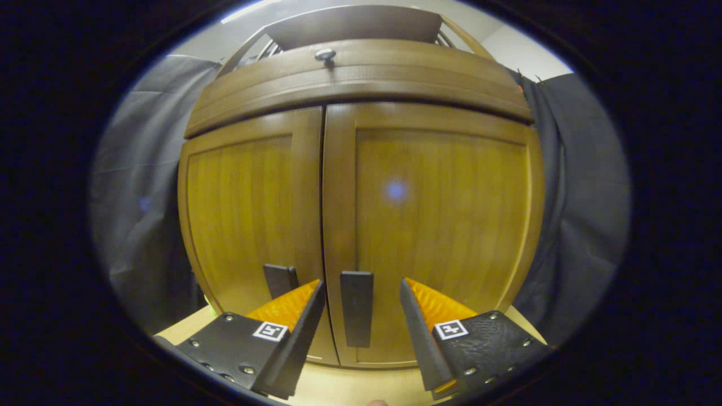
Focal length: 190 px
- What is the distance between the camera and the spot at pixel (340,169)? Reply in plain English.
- The depth is 16.1 centimetres.
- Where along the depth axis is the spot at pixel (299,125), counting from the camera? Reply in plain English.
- Its depth is about 15.3 centimetres.
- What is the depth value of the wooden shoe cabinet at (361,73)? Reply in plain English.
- 14.9 centimetres from the camera.
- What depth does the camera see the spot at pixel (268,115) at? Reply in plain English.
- It's roughly 15.5 centimetres from the lens.
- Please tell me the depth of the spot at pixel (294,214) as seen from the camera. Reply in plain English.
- 16.7 centimetres.
